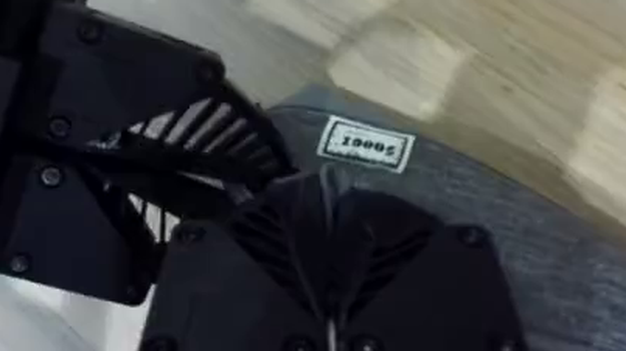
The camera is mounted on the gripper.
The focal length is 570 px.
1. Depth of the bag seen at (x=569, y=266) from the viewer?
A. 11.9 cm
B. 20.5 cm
B. 20.5 cm
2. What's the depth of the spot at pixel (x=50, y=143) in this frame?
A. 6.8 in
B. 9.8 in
A. 6.8 in
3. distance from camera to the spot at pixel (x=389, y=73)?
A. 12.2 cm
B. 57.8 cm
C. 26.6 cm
C. 26.6 cm
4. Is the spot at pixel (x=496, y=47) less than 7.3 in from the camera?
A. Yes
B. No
B. No
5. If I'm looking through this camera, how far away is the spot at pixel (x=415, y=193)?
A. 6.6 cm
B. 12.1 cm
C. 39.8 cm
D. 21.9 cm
D. 21.9 cm
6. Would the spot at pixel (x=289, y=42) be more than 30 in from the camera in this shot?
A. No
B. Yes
A. No
